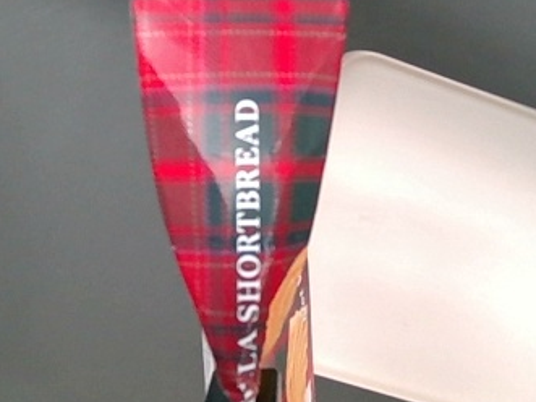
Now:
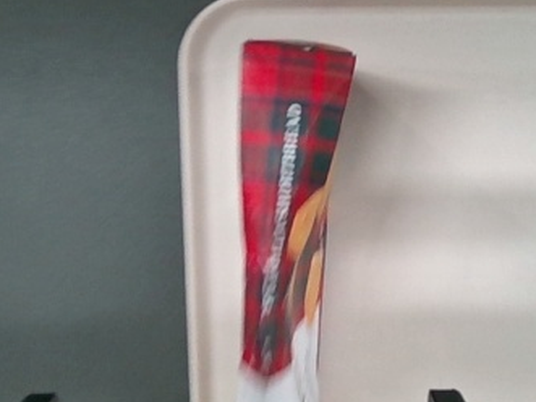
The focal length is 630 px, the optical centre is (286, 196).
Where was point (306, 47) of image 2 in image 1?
moved
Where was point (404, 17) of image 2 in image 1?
[453, 98]
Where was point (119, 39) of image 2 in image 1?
hidden
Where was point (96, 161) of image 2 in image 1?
hidden
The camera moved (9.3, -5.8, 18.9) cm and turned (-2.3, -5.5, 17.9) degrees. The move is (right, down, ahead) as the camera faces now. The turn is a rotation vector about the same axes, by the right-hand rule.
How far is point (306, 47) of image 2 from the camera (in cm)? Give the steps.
Same point in image 1: it moved, so can't triangulate
Depth by eye ≈ 22.3 cm
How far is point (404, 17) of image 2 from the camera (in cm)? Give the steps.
Same point in image 1: (453, 98)
Lens distortion: small
Without the rotation = (453, 98) rotated by (2.3, 5.5, -17.9) degrees = (476, 11)
Disparity in x = 476 − 404 = 72 px
Pixels from centre = 476 − 286 = 190 px
Depth = (focal length × move right − pixels from centre × move ahead) ÷ disparity = (630 × 9.3 − 190 × 18.9) ÷ 72 = (5859 − 3591) ÷ 72 = 2268 ÷ 72 = 31.5 cm
